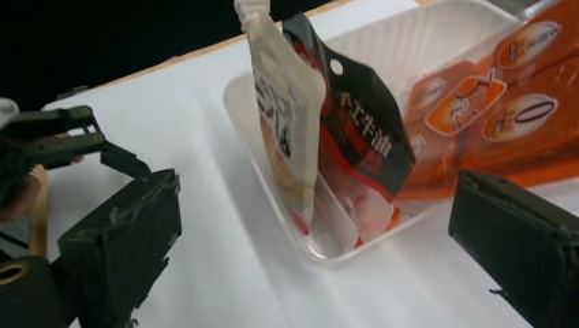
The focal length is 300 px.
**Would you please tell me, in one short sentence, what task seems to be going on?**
The gripper seems to be handling food packets in or around a plastic tray.

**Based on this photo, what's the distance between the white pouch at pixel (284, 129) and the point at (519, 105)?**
138 millimetres

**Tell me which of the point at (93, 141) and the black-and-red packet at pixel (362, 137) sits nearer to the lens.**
It looks like the black-and-red packet at pixel (362, 137) is nearer.

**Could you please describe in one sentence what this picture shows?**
A gripper's dark jaws are seen above a white surface, with a translucent plastic tray holding a whitish pouch with a spout and a black-and-red packet, and an orange packet at the right.

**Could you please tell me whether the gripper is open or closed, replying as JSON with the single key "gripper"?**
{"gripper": "open"}

